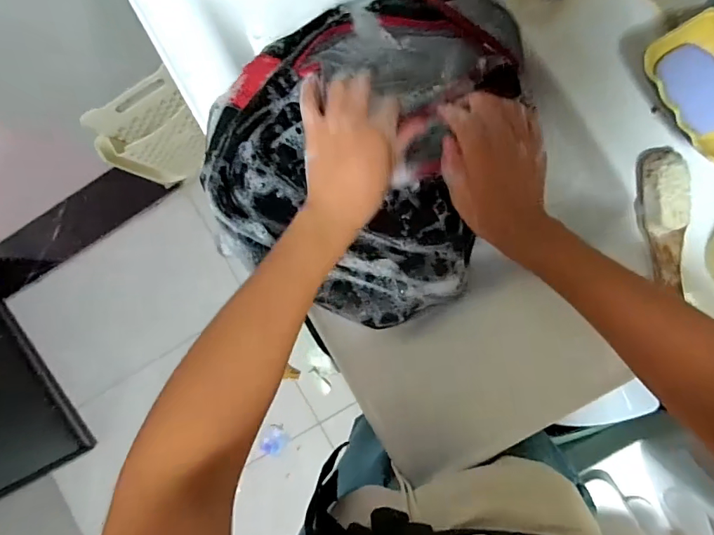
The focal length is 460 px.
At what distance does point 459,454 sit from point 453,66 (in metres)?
0.439

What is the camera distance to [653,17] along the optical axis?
0.455 meters

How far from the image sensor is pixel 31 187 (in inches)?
70.07

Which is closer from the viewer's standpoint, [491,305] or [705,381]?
[705,381]

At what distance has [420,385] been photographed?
1.655 feet

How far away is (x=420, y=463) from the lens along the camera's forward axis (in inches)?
19.15

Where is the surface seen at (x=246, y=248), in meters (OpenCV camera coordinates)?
(-0.110, -0.019, 0.448)

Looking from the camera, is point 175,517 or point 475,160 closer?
point 175,517

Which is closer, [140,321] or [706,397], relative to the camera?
[706,397]

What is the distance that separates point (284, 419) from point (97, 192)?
3.046 ft

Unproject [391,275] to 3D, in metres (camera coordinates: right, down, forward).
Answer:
(0.035, 0.008, 0.467)

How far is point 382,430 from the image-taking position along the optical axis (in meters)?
0.491

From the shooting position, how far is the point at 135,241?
151.2 cm

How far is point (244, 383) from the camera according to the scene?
29.3 centimetres

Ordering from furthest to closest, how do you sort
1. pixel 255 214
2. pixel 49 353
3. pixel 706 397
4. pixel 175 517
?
pixel 49 353 → pixel 255 214 → pixel 706 397 → pixel 175 517

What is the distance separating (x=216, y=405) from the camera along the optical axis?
0.273 m

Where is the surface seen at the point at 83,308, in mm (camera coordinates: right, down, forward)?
(-925, 140, 1545)

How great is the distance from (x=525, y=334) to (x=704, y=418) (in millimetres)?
190

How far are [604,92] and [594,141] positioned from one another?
5.3 cm

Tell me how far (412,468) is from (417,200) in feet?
0.952

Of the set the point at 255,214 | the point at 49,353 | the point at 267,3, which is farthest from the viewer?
the point at 49,353

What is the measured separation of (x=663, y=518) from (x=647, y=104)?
0.756 meters

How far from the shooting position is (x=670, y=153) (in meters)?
0.446
